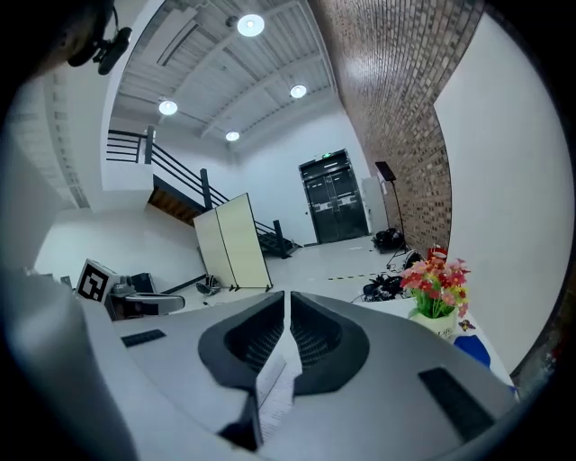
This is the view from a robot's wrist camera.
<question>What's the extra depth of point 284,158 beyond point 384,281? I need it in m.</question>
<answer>Around 3.89 m</answer>
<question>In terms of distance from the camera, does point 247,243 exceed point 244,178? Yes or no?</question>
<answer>No</answer>
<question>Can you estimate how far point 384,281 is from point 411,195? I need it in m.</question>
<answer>Around 1.39 m</answer>
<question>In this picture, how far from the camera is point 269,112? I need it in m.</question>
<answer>Around 4.92 m</answer>
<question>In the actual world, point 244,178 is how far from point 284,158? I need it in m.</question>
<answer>Around 2.23 m</answer>
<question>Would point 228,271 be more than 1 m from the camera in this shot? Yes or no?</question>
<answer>Yes</answer>
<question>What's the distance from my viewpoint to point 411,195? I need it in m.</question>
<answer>Around 1.66 m</answer>
